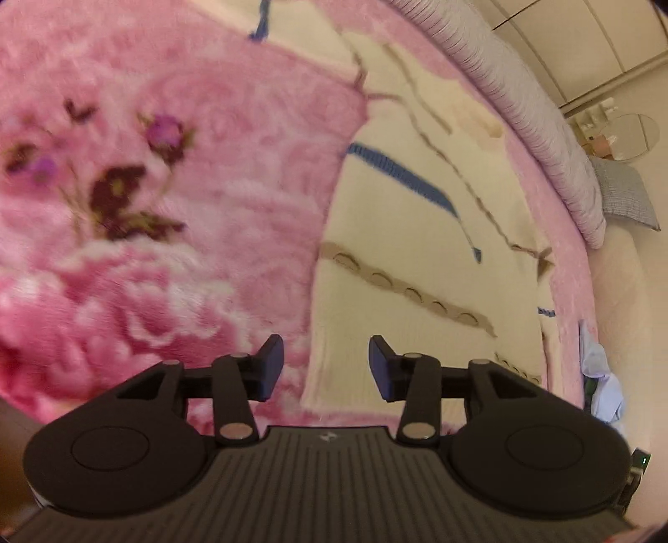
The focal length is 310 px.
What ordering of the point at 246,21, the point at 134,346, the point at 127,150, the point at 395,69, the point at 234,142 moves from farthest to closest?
the point at 395,69 → the point at 246,21 → the point at 234,142 → the point at 127,150 → the point at 134,346

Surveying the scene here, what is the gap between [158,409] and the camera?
0.062 meters

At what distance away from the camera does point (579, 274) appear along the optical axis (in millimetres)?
795

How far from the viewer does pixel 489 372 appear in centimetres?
8.3

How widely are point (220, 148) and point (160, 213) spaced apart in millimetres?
72

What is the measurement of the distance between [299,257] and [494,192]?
17.00 inches

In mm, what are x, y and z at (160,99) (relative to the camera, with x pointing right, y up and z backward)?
(-128, 127, -190)

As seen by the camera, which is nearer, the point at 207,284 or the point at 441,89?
the point at 207,284

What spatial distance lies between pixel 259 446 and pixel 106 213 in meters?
0.163

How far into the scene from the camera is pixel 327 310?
0.716 feet

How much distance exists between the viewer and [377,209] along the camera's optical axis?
0.279m

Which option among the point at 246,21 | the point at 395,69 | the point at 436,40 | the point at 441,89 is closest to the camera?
the point at 246,21

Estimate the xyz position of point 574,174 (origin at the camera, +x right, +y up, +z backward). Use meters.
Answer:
(0.884, 0.321, -0.815)

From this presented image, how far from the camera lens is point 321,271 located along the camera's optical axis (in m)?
0.226

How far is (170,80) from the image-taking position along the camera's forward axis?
199 mm

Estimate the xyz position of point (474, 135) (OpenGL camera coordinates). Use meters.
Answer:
(0.295, 0.259, -0.533)

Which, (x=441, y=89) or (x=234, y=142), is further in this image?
(x=441, y=89)

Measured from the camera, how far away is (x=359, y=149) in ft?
0.957

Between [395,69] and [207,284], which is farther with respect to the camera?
[395,69]

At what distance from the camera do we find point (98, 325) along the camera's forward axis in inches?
5.17

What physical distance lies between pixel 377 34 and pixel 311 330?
534 millimetres

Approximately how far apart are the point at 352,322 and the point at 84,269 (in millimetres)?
183

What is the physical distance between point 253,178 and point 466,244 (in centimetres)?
26.4
